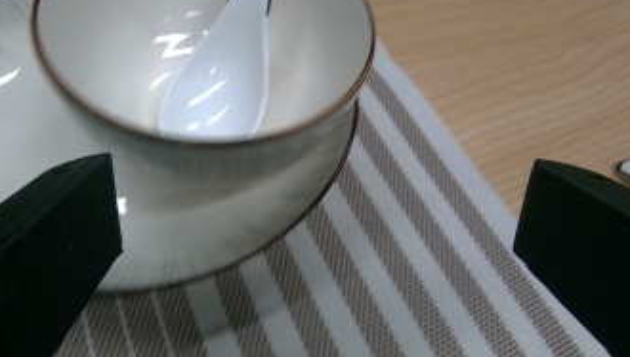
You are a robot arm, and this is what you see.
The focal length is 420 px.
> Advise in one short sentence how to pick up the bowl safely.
Grip the bowl gently by its rim and keep it level so the spoon inside doesn't slide out.
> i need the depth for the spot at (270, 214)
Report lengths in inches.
6.4 in
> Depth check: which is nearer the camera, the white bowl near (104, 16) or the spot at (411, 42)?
the white bowl near (104, 16)
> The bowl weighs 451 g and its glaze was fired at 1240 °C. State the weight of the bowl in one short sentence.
The bowl weighs 451 g.
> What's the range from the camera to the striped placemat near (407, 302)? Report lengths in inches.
7.0 in
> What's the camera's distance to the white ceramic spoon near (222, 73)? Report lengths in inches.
6.5 in
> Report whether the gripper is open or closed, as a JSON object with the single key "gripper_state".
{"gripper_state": "open"}
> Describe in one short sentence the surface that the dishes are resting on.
The dishes rest on a striped placemat on a light wood-look table.
